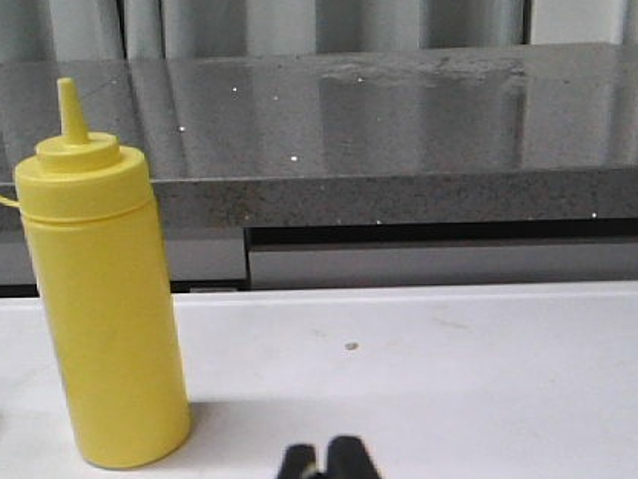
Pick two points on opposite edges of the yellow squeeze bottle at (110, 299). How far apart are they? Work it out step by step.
Physical span ≈ 17.6 cm
Edges: (35, 148), (181, 443)
Span in the image = √((181 - 35)² + (443 - 148)²) = 329 px
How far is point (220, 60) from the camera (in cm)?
107.5
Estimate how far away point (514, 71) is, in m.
0.907
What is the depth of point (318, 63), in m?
1.027
